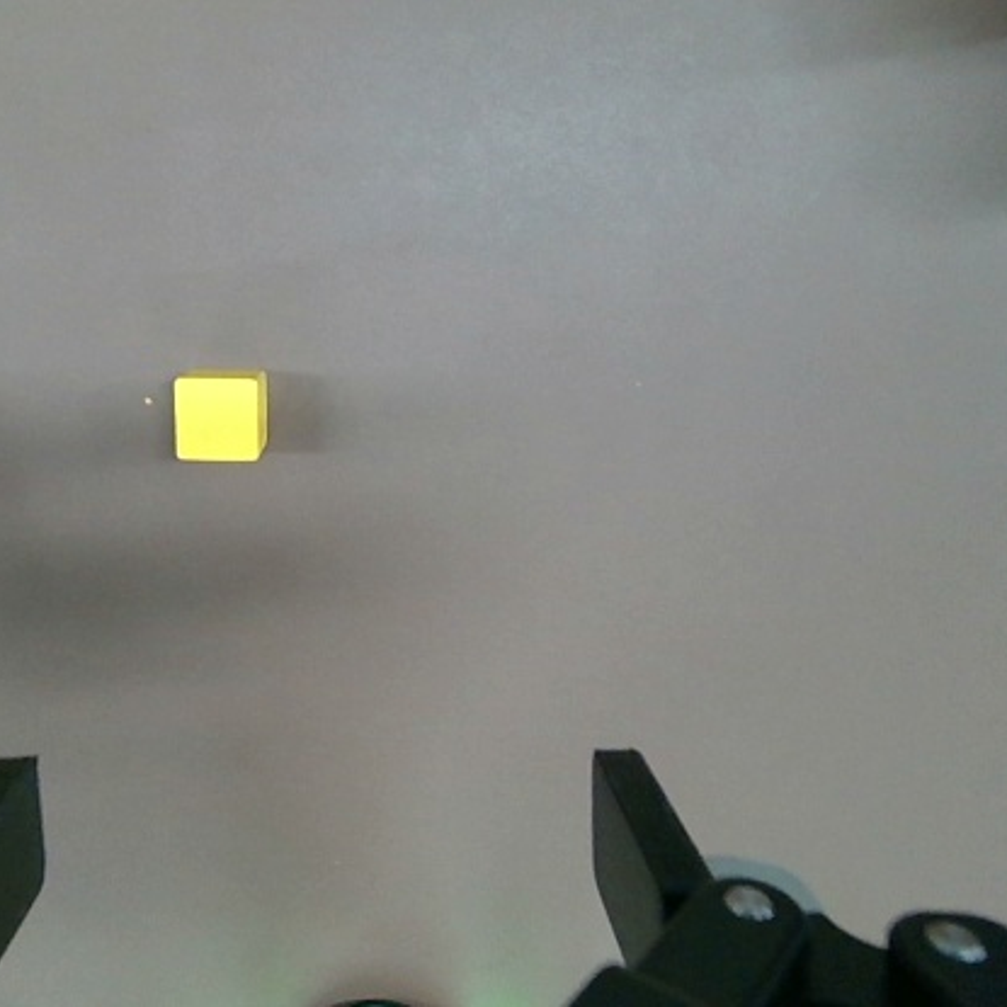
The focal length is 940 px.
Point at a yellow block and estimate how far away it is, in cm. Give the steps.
Pixel: (219, 406)
Edges: (175, 416), (265, 416)
Size in the image = 265 - 175 = 90 px
Physical size ≈ 5.3 cm
Distance = focal length * physical size / size in the image = 940 * 5.3 / 90 = 55.4 cm
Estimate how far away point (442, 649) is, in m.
0.624
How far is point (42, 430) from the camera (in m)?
0.605
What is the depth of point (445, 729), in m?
0.635
